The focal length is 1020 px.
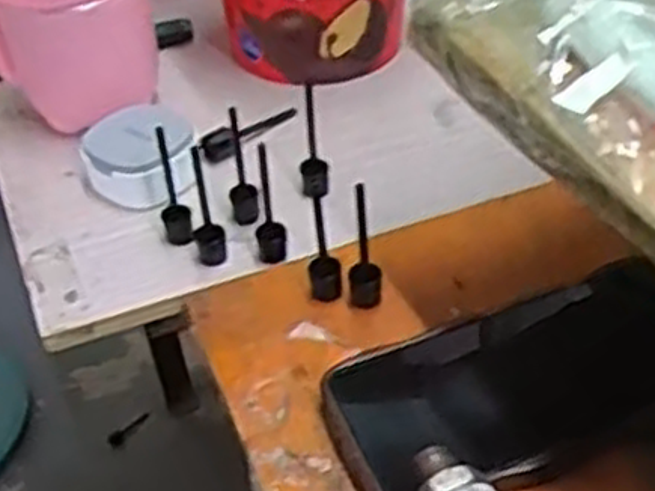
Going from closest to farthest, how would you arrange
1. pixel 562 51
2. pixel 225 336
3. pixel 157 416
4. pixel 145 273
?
pixel 562 51 → pixel 225 336 → pixel 145 273 → pixel 157 416

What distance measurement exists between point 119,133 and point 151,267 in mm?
81

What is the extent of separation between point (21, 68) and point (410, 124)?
8.80 inches

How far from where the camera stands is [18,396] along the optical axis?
1.349 metres

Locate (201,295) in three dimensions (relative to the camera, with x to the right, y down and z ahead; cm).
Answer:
(-5.8, 2.3, 46.9)

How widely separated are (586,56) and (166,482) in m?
1.001

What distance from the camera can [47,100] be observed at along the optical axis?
24.97 inches

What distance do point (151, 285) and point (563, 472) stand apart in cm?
21.4

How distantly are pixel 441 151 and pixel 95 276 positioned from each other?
0.196m

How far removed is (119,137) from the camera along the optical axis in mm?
530

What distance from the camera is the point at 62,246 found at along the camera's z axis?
500 mm

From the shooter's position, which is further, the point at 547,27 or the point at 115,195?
the point at 115,195

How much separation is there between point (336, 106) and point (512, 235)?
146mm

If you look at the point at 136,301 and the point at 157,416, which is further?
the point at 157,416

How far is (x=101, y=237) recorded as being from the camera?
0.505 m

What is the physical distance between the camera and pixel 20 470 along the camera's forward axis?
1276mm

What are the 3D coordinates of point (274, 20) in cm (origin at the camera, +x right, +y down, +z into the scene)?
(-2.9, -12.6, 57.1)

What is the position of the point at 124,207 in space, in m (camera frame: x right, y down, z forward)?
(-0.103, -0.019, 0.519)

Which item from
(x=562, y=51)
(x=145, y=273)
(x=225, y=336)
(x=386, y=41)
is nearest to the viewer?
(x=562, y=51)

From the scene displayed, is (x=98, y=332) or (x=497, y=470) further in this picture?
(x=98, y=332)

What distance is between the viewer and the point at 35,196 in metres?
0.542

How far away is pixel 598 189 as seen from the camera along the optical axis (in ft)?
1.015

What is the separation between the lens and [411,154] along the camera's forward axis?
550 mm
